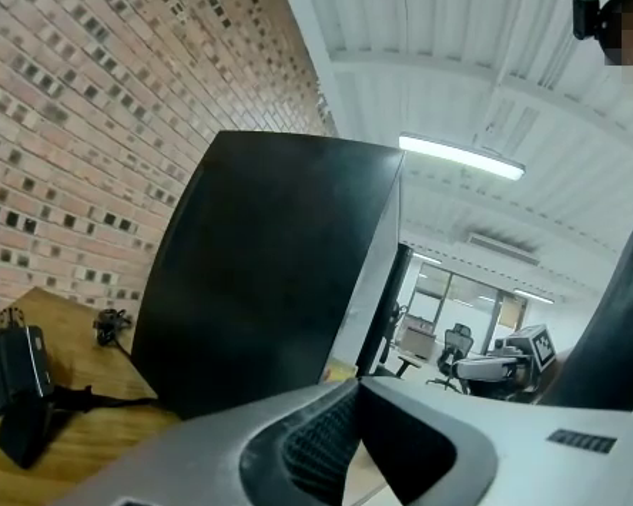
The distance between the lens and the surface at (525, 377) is 22.1cm.
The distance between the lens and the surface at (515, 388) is 22.2cm.
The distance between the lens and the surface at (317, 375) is 22.9cm.
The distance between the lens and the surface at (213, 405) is 26.0cm.
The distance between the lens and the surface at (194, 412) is 26.6cm.
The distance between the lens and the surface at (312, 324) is 24.5cm.
